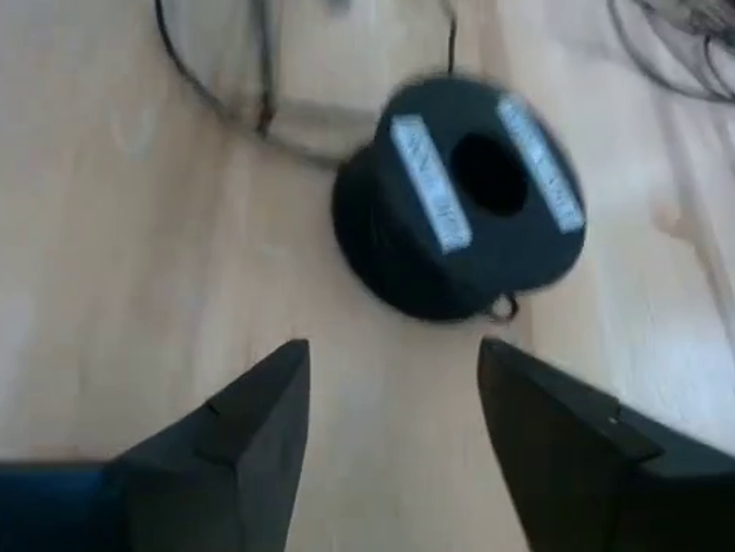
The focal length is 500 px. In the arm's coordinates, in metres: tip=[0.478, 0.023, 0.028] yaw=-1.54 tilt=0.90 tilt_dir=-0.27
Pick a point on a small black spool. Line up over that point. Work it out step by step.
Small black spool: at (461, 208)
Where the gripper would land: (348, 392)
Gap right in the picture ≈ 0.016 m
Gap up in the picture ≈ 0.040 m
Picture right, in the arm's axes = (cos(yaw), sin(yaw)) = (cos(-1.54), sin(-1.54)) = (0.031, -1.000)
Picture up, in the arm's axes = (-sin(yaw), cos(yaw)) = (1.000, 0.031)
Move = gap right * picture right + gap up * picture up = 0.016 * (0.031, -1.000) + 0.040 * (1.000, 0.031) = (0.040, -0.015) m
New position = tip + move = (0.478, 0.023) + (0.040, -0.015) = (0.518, 0.008) m
Distance to move = sqrt(0.040^2 + (-0.015)^2) = 0.043 m
Lined up to begin with (within 0.02 m)? 0.043 >= 0.02, so no
